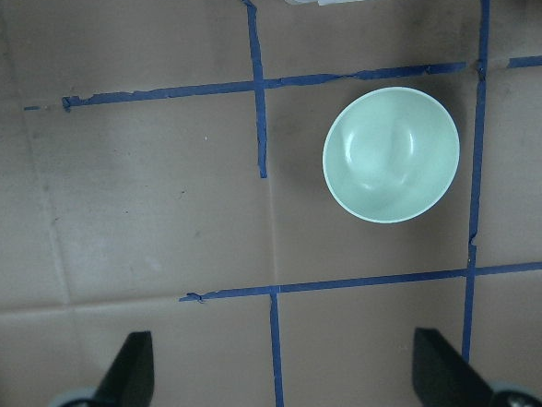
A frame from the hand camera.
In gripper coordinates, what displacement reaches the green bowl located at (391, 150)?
5.6 in right, 2.6 in up and 12.3 in forward.
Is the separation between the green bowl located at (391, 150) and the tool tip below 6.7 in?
Nope.
